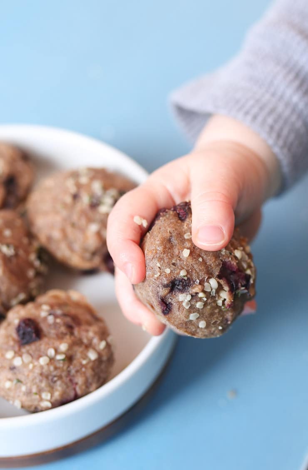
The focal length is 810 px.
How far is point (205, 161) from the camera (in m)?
0.323
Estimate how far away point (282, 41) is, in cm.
37.8
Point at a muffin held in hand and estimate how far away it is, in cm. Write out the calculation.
Pixel: (194, 277)
Edge pixels: (152, 225), (230, 323)
Size in pixels = √((230 − 152)² + (323 − 225)²) = 125 px
Actual size ≈ 4.4 cm
Depth = focal length × actual size / size in pixels = 810 × 4.4 / 125 = 28.5 cm
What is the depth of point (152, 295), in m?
0.282
